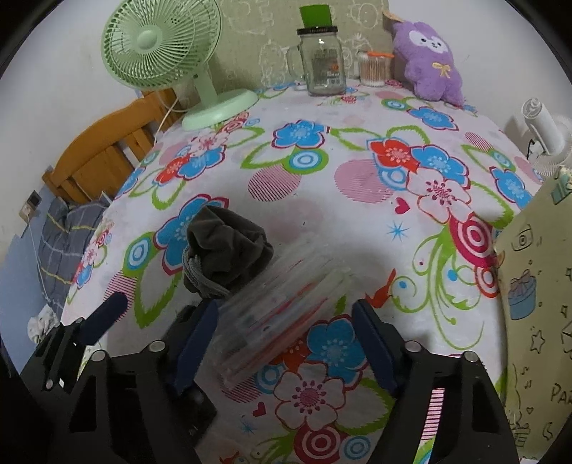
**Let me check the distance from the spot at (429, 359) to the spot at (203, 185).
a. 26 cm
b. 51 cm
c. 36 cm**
a

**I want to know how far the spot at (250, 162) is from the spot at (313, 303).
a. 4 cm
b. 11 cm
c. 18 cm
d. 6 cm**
c

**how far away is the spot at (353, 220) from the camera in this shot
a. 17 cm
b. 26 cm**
a

